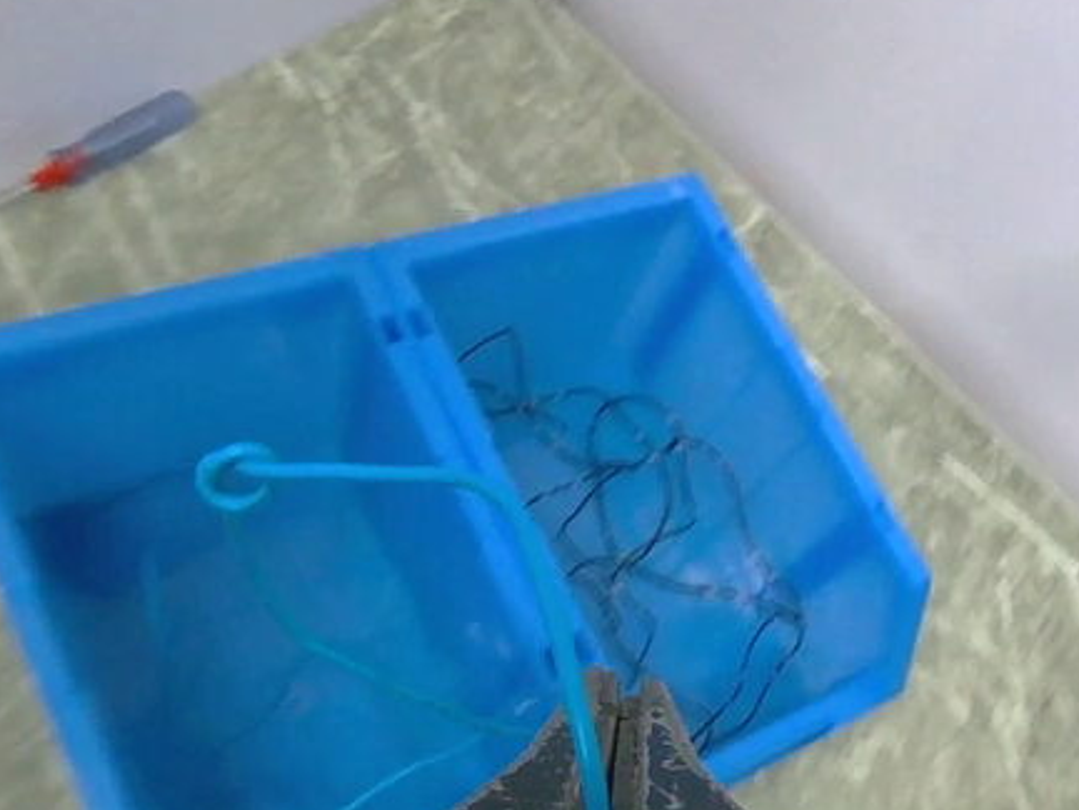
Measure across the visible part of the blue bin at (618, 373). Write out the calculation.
True size ≈ 24.5 cm
Edges: (524, 213), (826, 734)
Size in the image = √((826 - 524)² + (734 - 213)²) = 602 px
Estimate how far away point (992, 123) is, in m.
0.549
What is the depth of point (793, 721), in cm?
45.1
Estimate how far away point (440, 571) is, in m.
0.422
